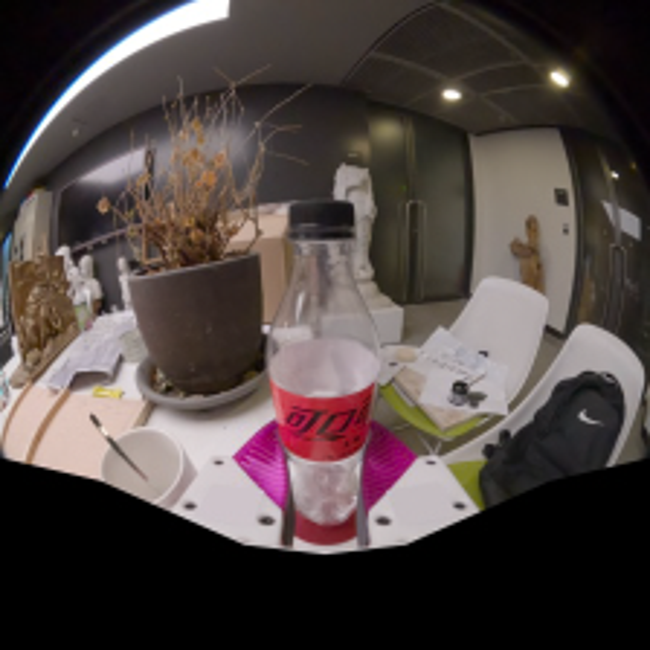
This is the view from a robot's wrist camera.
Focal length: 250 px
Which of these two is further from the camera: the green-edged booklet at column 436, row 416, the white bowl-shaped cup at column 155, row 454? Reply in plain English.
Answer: Comparing how far the green-edged booklet at column 436, row 416 and the white bowl-shaped cup at column 155, row 454 are from the camera, the farther is the green-edged booklet.
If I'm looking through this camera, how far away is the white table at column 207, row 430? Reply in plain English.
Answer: The image puts the white table at column 207, row 430 at a depth of 11.3 inches.
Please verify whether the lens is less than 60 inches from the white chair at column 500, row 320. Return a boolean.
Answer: true
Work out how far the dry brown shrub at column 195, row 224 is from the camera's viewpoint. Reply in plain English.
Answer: In this image, the depth of the dry brown shrub at column 195, row 224 is roughly 12.0 inches.
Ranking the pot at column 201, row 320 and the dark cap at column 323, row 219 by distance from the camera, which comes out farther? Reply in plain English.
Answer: Out of the pot at column 201, row 320 and the dark cap at column 323, row 219, the one further from the camera is the pot.
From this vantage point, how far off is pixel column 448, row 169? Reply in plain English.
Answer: The camera sees pixel column 448, row 169 at a depth of 103.4 inches.
